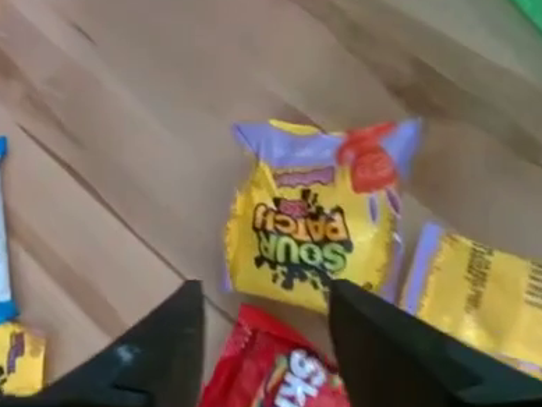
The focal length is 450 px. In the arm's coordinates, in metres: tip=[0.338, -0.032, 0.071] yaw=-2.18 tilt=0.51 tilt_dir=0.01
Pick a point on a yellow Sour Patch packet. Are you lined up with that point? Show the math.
Yellow Sour Patch packet: pixel (311, 227)
Going straight down, the gripper lands at: (315, 286)
Offset right in the image ≈ -0.002 m
Offset up in the image ≈ 0.022 m
Image right, in the arm's axes = (cos(yaw), sin(yaw)) = (cos(-2.18), sin(-2.18)) = (-0.572, -0.820)
Image up, in the arm's axes = (-sin(yaw), cos(yaw)) = (0.820, -0.572)
Move = offset right × image right + offset up × image up = -0.002 × (-0.572, -0.820) + 0.022 × (0.820, -0.572) = (0.019, -0.011) m
New position = tip + move = (0.338, -0.032) + (0.019, -0.011) = (0.357, -0.043) m
Length of the move = √(0.019² + (-0.011)²) = 0.022 m
Lined up (within 0.02 m)? 0.022 ≥ 0.02, so no
